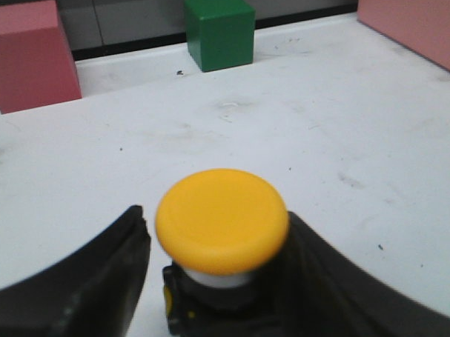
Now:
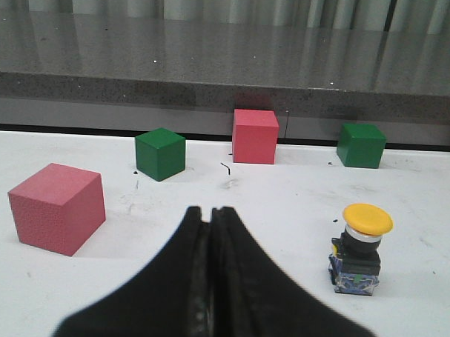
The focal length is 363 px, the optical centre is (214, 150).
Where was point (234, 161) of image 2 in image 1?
[2, 110]
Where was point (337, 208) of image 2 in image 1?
[195, 156]
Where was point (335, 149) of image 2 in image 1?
[186, 46]
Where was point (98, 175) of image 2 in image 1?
out of view
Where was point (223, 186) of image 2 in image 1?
out of view
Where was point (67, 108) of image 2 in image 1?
out of view
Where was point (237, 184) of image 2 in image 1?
[1, 159]
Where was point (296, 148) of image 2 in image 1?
[125, 59]
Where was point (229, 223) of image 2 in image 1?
on the gripper
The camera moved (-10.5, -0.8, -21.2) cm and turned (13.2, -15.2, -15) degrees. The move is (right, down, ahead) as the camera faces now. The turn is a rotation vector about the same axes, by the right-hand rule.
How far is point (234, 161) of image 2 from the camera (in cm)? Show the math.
Same point in image 1: (2, 110)
Lens distortion: small
With the camera's turn undone = (2, 110) rotated by (-13.2, 15.2, 15) degrees = (122, 157)
Parallax in x = 122 − 234 = -112 px
Pixels from centre = 122 − 214 = -92 px
Depth = (focal length × move right − pixels from centre × move ahead) ÷ parallax = (363 × (-10.5) − (-92) × (-21.2)) ÷ (-112) = (-3811.5 − 1950.4) ÷ (-112) = -5761.9 ÷ (-112) = 51.4 cm
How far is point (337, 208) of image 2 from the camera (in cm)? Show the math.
Same point in image 1: (195, 156)
Lens distortion: small
With the camera's turn undone = (195, 156) rotated by (-13.2, 15.2, 15) degrees = (280, 250)
Parallax in x = 280 − 337 = -57 px
Pixels from centre = 280 − 214 = 66 px
Depth = (focal length × move right − pixels from centre × move ahead) ÷ parallax = (363 × (-10.5) − 66 × (-21.2)) ÷ (-57) = (-3811.5 − (-1399.2)) ÷ (-57) = -2412.3 ÷ (-57) = 42.3 cm
